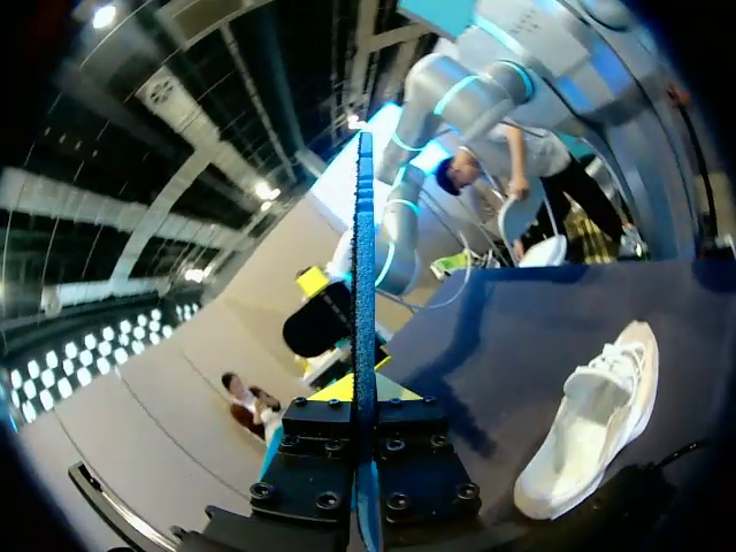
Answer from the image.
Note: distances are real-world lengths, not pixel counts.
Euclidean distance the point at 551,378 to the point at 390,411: 16.0 in
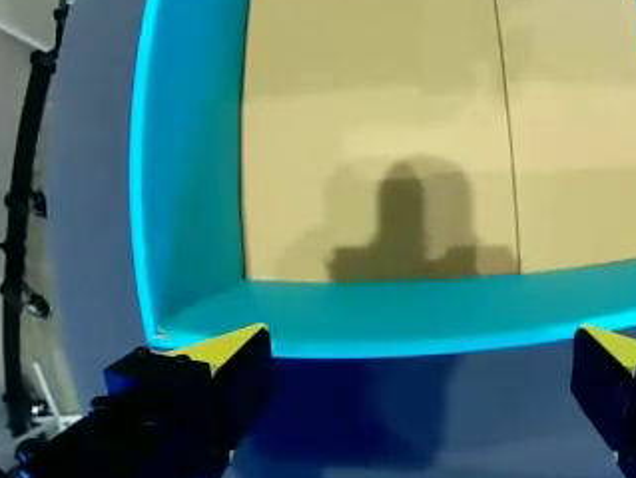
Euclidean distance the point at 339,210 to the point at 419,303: 4.2 in
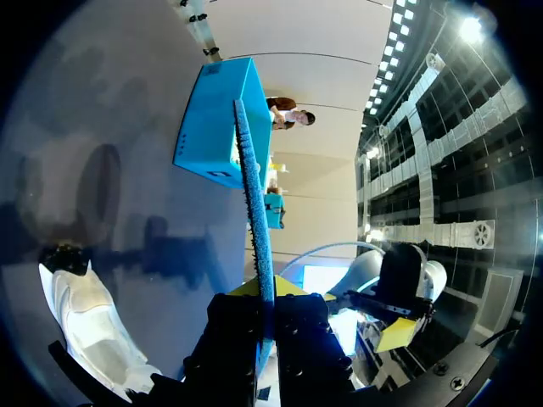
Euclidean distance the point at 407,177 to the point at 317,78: 168.2 in
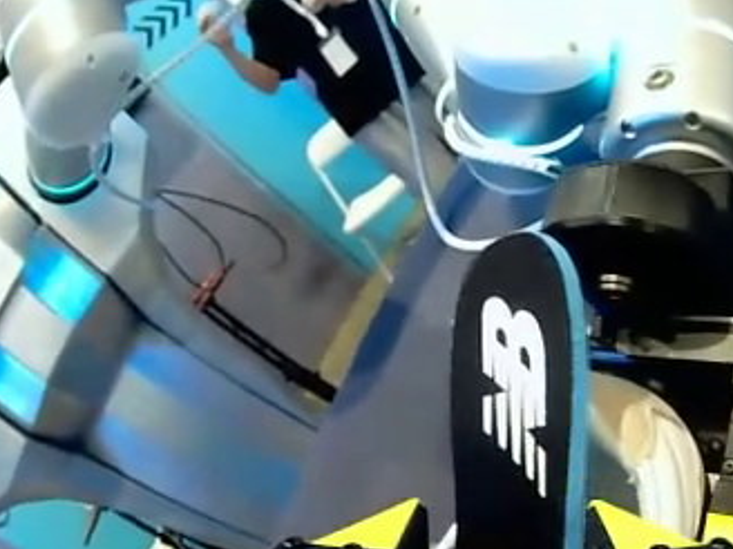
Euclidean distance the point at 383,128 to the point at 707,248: 49.3 in
